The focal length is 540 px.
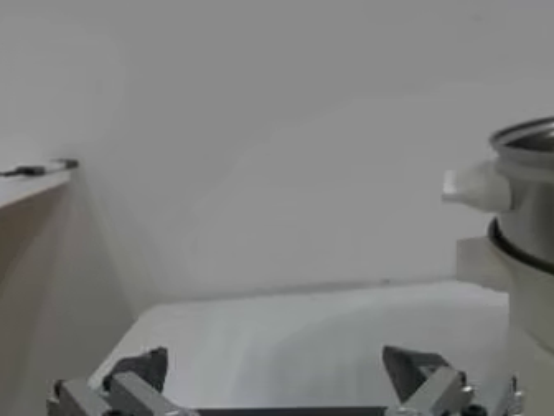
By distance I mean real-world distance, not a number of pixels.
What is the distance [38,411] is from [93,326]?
0.638ft

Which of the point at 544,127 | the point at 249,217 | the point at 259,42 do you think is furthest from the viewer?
the point at 249,217

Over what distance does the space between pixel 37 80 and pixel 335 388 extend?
1.845ft

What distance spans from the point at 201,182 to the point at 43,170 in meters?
0.21

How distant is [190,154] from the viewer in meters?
0.73

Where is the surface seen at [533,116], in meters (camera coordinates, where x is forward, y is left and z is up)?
(0.679, -0.311, 0.111)

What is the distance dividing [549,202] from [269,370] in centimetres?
32.8

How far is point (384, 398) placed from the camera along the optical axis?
1.584 feet

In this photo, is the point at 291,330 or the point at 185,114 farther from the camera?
the point at 185,114

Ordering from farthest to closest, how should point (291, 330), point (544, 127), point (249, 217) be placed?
point (249, 217) → point (291, 330) → point (544, 127)

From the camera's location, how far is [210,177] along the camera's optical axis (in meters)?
0.74

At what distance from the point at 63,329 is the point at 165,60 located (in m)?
0.44

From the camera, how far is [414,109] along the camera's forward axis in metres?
0.69

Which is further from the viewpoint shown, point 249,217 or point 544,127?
point 249,217

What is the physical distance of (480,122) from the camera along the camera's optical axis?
2.255 ft

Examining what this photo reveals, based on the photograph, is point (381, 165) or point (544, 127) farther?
point (381, 165)

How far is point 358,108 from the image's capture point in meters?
0.70

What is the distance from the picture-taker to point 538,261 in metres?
0.35

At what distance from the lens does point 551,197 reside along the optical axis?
0.33 m

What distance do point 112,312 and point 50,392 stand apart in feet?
0.61

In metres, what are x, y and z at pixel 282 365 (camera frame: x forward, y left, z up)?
(0.562, -0.005, -0.165)

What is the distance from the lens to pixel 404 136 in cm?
70.0

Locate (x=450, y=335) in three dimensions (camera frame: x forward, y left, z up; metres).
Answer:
(0.585, -0.186, -0.137)
